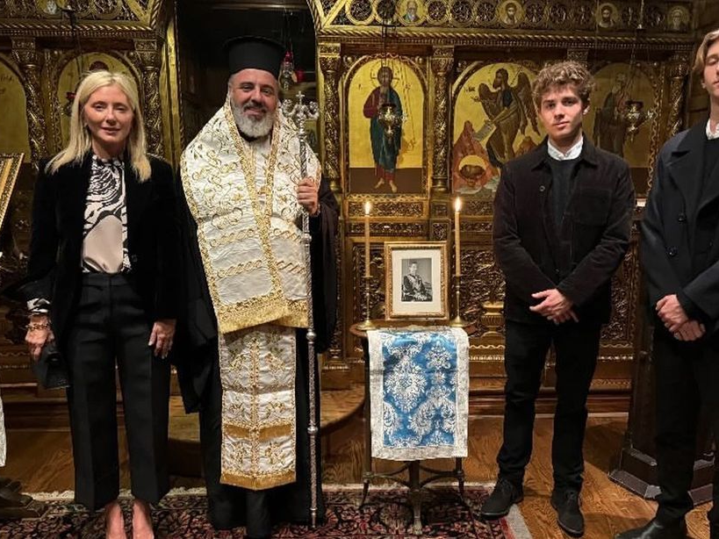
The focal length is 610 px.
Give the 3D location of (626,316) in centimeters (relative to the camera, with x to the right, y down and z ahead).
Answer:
(194, 34, 437)

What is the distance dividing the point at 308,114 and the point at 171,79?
6.19ft

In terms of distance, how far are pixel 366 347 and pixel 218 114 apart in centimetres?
122

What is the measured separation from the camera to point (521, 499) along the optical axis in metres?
3.05

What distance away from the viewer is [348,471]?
3435 millimetres

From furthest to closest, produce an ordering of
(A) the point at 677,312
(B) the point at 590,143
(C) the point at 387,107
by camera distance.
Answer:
(C) the point at 387,107 > (B) the point at 590,143 > (A) the point at 677,312

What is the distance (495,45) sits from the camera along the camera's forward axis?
4.06 metres

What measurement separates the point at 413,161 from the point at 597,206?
1851 millimetres

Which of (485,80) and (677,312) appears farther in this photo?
(485,80)

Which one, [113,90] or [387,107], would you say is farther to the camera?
[387,107]

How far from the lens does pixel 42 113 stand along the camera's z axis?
13.4 ft

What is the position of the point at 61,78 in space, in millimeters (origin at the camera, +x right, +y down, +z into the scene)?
(-1956, -1258, 4113)

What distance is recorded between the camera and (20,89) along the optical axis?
13.5ft

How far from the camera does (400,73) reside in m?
4.15

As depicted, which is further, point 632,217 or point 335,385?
point 335,385

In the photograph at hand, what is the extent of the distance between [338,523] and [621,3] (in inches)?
146

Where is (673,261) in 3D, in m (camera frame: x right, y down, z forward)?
(1.23, -0.03, 2.35)

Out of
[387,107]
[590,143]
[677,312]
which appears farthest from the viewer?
[387,107]

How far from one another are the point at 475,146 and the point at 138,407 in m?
2.81

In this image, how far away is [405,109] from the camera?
4202 millimetres

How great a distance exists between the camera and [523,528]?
2.80 meters

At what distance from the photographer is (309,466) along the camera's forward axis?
282cm

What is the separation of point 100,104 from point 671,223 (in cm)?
227
